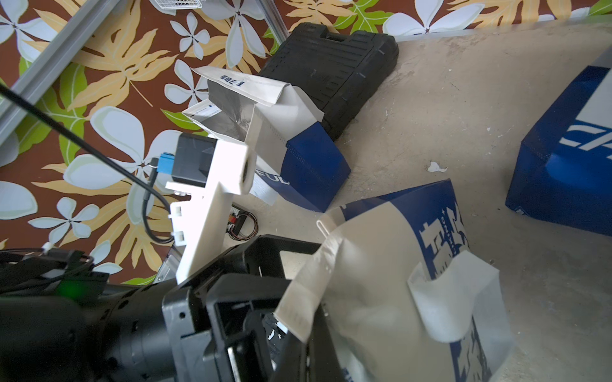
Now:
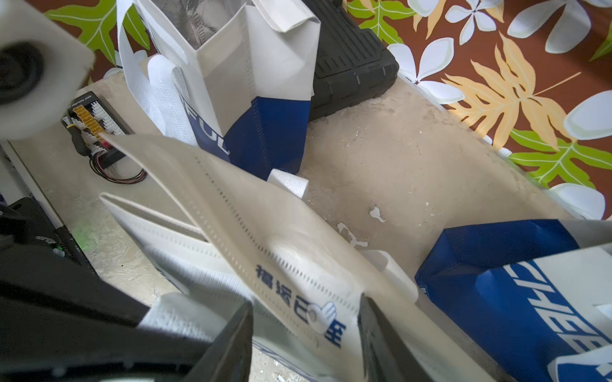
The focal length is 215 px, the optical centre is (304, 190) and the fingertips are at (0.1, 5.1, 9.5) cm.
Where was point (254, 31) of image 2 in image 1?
[264, 111]
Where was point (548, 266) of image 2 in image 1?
[591, 115]
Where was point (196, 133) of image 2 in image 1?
[268, 183]
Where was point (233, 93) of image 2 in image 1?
[273, 148]
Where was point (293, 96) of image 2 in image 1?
[305, 126]
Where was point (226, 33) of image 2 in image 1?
[253, 123]
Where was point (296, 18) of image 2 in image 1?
[277, 92]
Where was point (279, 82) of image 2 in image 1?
[293, 124]
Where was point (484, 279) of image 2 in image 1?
[555, 165]
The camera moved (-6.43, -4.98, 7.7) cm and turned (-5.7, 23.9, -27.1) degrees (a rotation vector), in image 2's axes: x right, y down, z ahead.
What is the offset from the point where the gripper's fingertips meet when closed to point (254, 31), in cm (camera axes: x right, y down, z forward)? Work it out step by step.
Same point in image 1: (264, 111)
Lens distortion: small, but non-square pixels can throw off triangulation
Depth by eye ≈ 16.1 cm
Right of the camera ≈ -3.8 cm
Down from the camera ≈ -11.2 cm
From the fingertips = (right, down, depth) − fingertips = (-3.8, -11.2, 16.1) − (0.1, 5.1, 9.5) = (-3.9, -16.3, 6.6) cm
Between the fingers? no
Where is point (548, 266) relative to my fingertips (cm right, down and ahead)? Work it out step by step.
Same point in image 1: (591, 115)
Lens distortion: small
Corrected for the turn = (591, 115) rotated by (5.7, -23.9, 27.1) degrees = (432, 200)
Disparity in x = 432 − 548 = -116 px
Pixels from centre = 432 − 304 = 128 px
Depth = (focal length × move right − pixels from centre × move ahead) / disparity = (215 × (-6.43) − 128 × 7.7) / (-116) = (-1382.45 − 985.6) / (-116) = -2368.05 / (-116) = 20.4 cm
Right of the camera ≈ 23.3 cm
Down from the camera ≈ 6.8 cm
From the fingertips = (right, down, depth) − fingertips = (23.3, 6.8, 20.4) − (0.1, 5.1, 9.5) = (23.2, 1.7, 10.9) cm
Between the fingers? no
